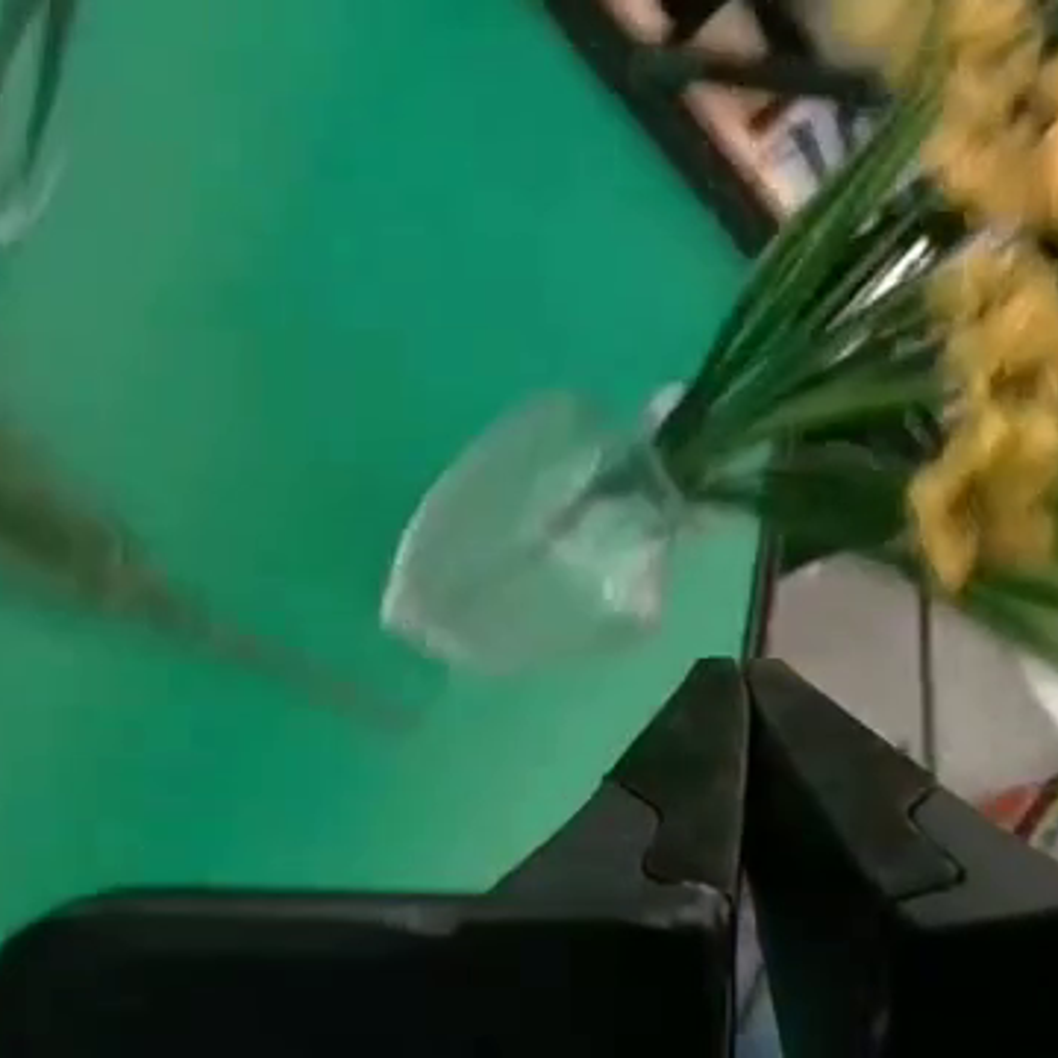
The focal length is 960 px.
Edge to edge, the vase near (527,586) spans 9.0 centimeters.
In camera coordinates, the vase near (527,586) has a depth of 29.8 centimeters.
